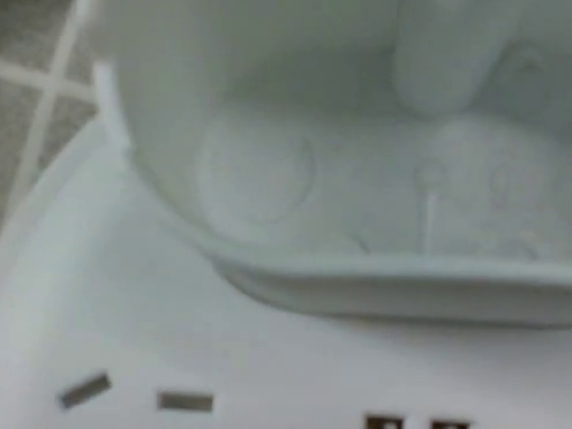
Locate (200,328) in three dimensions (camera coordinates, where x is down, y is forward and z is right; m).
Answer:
(0.015, 0.141, -0.012)

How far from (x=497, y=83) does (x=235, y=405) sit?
0.055 meters

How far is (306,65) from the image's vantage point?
5.66 inches

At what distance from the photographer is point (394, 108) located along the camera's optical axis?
0.143 meters

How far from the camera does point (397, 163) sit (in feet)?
0.466

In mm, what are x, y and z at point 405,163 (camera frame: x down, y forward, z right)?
(-7, 142, 16)

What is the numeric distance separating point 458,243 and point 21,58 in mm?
82

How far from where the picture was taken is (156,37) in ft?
0.342

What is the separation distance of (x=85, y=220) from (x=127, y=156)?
5.8cm

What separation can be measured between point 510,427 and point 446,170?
0.035m

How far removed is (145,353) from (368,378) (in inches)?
1.19

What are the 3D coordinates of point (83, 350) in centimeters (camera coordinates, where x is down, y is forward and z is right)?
(1.9, 14.1, -2.8)

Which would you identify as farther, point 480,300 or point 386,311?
point 386,311

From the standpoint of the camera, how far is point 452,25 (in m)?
0.108

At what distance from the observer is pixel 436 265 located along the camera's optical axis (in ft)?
0.289

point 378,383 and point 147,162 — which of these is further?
point 378,383

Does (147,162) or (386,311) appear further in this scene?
(386,311)

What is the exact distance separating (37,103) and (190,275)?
0.052 m

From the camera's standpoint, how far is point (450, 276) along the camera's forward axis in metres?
0.088

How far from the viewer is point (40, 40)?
17.7 centimetres

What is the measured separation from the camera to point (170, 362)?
0.141 m
